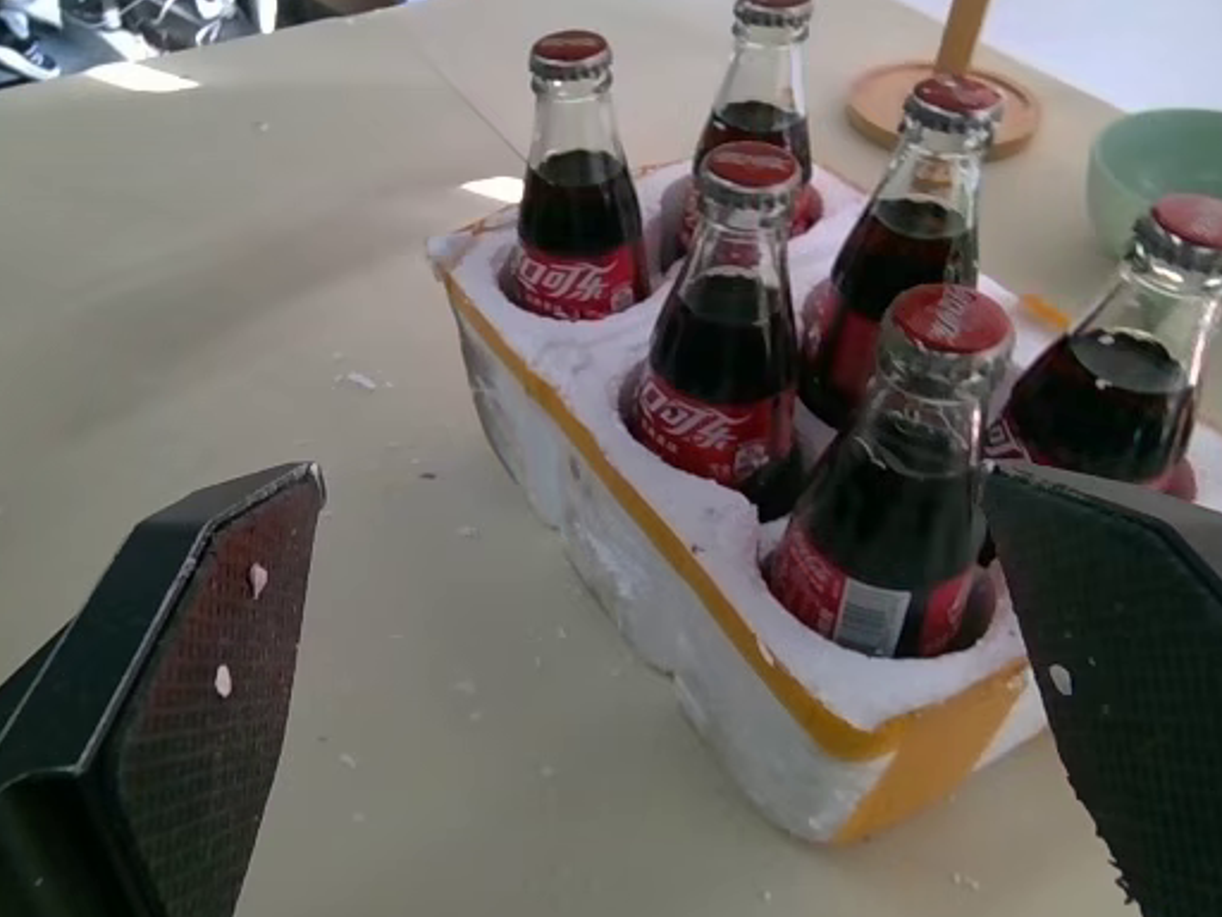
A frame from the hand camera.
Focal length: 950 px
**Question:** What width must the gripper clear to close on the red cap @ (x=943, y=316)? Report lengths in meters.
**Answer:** 0.026 metres

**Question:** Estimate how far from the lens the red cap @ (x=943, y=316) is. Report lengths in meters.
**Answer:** 0.213 metres

